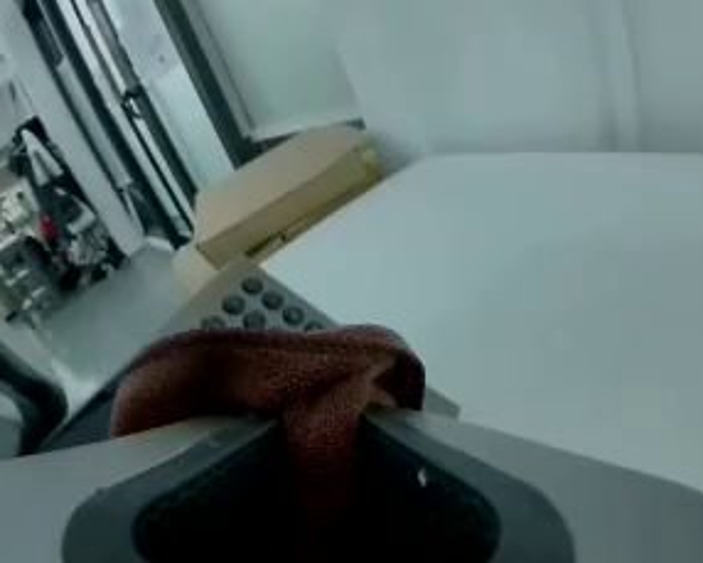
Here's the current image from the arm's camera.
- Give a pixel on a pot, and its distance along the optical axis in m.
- not in frame
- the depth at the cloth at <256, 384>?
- 0.10 metres
